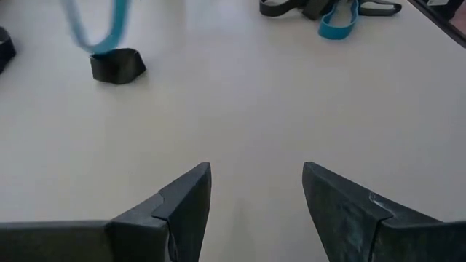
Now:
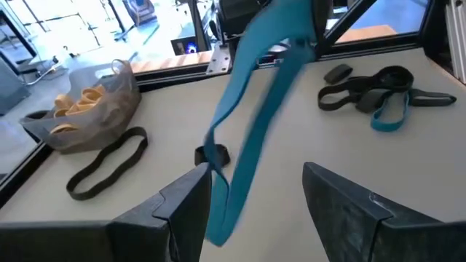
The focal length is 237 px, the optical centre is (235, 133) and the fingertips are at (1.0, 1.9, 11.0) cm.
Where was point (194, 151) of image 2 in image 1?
[89, 57]
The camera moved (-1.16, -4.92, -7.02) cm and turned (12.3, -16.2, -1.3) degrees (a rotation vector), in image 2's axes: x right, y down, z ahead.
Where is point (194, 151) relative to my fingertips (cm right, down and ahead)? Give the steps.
Same point in image 1: (89, 57)
Lens distortion: small
Without the rotation = (89, 57) rotated by (-12.3, 16.2, 1.3) degrees = (174, 114)
Parallax in y = 114 - 151 = -37 px
Pixels from centre = 114 - 133 = -19 px
Depth = (focal length * move down - pixels from centre * move ahead) / parallax = (237 * (-4.92) - (-19) * (-7.02)) / (-37) = (-1166.04 - 133.38) / (-37) = -1299.42 / (-37) = 35.1 cm
Right of the camera = (x - centre x) * depth / focal length = (194 - 235) * 35.1 / 237 = -6.1 cm
Down from the camera = (y - centre y) * depth / focal length = (151 - 133) * 35.1 / 237 = 2.7 cm
From the fingertips = (right, down, depth) - fingertips = (-6.1, 2.7, 35.1) - (1.0, 1.9, 11.0) = (-7.1, 0.8, 24.1) cm
Is that point where the fingertips would close? no
